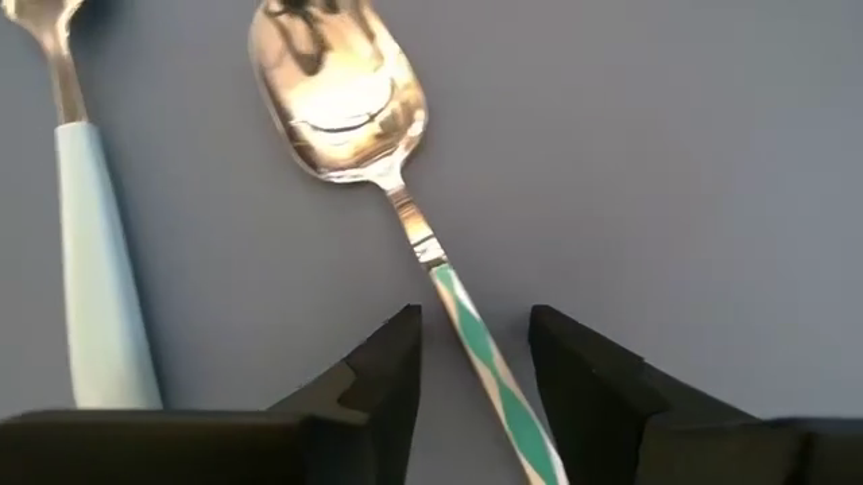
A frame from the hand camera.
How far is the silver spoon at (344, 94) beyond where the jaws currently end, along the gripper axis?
8 mm.
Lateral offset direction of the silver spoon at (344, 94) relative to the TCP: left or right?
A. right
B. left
B.
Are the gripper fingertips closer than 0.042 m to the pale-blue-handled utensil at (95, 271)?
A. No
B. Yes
A.
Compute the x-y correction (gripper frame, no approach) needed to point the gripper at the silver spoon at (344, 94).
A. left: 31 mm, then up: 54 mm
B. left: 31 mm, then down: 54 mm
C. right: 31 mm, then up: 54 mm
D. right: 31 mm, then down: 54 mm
A.
